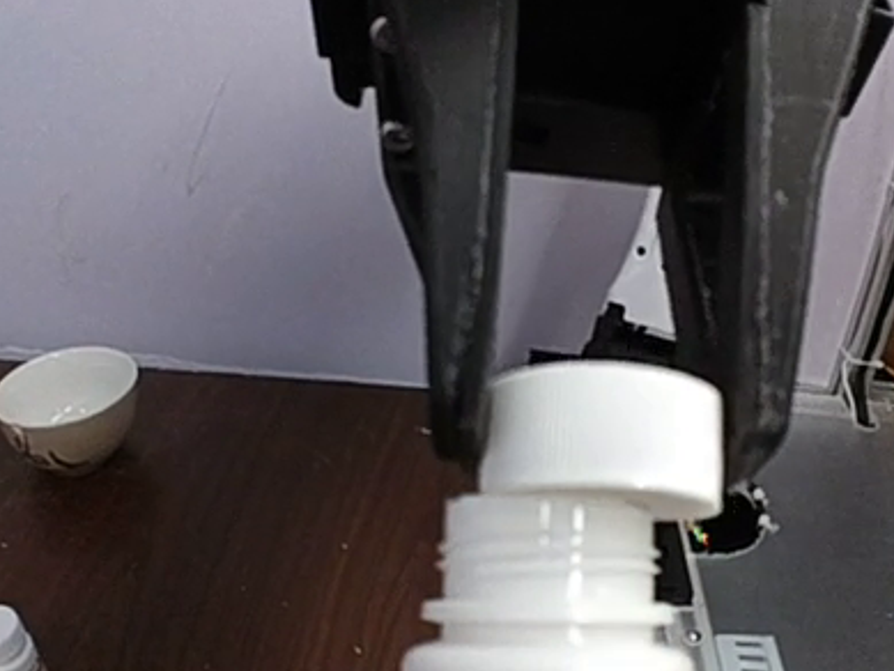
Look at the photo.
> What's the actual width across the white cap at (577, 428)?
0.013 meters.
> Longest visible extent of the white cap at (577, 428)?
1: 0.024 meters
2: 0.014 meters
1
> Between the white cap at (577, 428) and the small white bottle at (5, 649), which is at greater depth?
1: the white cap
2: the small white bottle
2
